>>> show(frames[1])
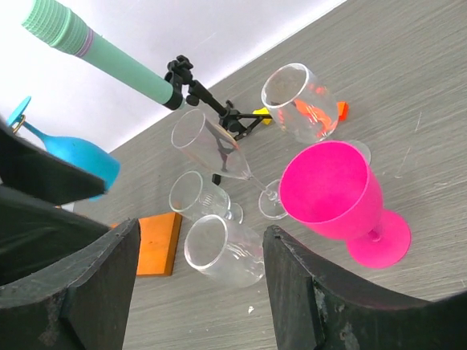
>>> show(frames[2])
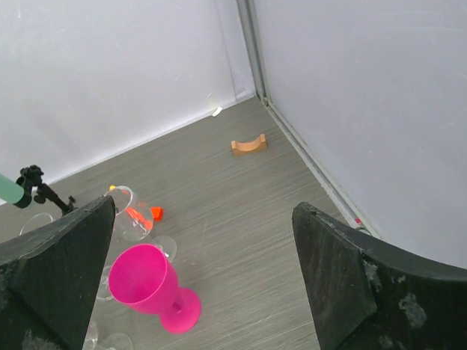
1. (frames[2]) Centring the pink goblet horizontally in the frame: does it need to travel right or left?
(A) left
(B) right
(B) right
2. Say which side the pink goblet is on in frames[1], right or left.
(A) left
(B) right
(B) right
